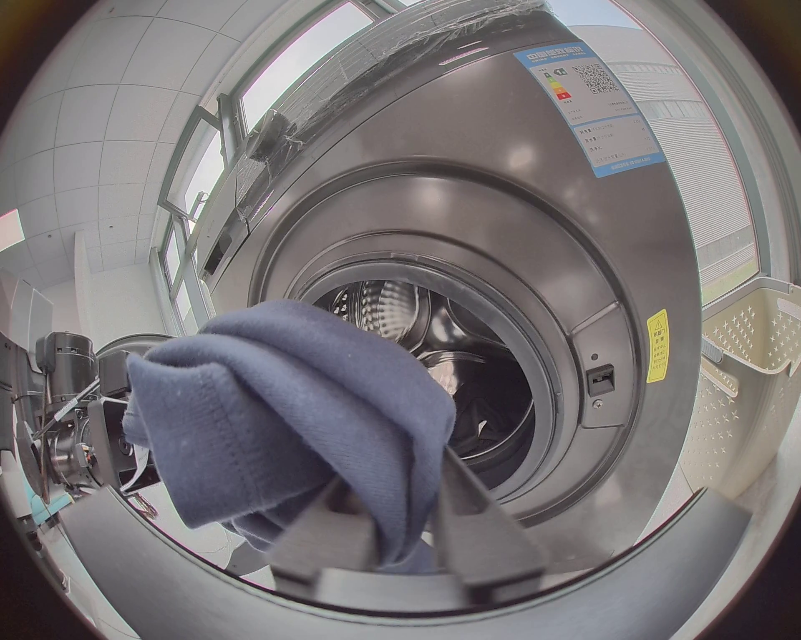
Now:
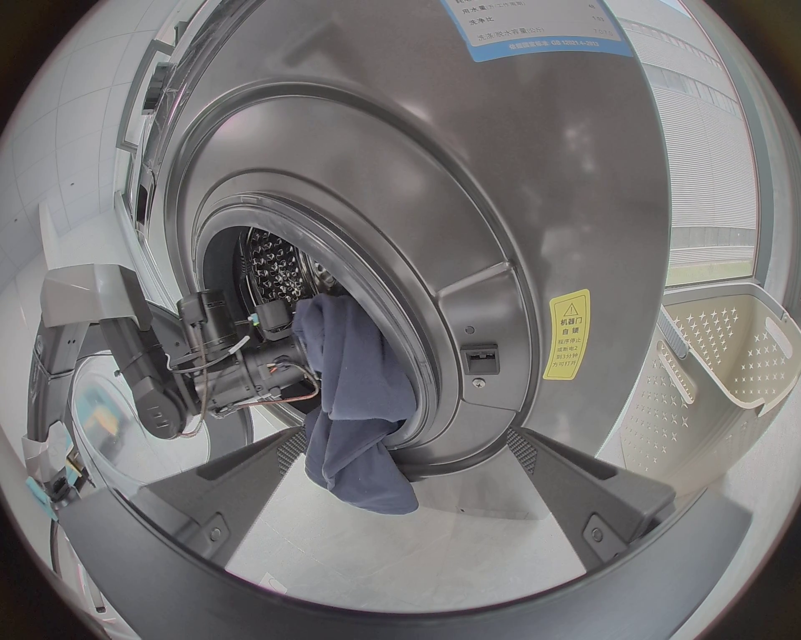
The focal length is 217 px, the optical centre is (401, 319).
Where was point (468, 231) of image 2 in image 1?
[595, 282]
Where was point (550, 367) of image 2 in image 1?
[650, 371]
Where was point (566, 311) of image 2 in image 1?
[656, 326]
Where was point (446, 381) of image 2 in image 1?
[571, 408]
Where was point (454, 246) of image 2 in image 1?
[585, 293]
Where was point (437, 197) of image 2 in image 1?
[576, 261]
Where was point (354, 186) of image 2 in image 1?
[513, 252]
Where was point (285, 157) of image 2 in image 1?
[447, 224]
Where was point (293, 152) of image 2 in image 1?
[457, 221]
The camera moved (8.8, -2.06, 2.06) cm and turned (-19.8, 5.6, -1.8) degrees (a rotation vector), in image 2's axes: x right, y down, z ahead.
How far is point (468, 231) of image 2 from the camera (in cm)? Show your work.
Same point in image 1: (595, 282)
Lens distortion: too large to triangulate
Depth ≈ 8.7 cm
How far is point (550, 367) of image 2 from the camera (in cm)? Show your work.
Same point in image 1: (650, 371)
Lens distortion: too large to triangulate
Depth ≈ 10.3 cm
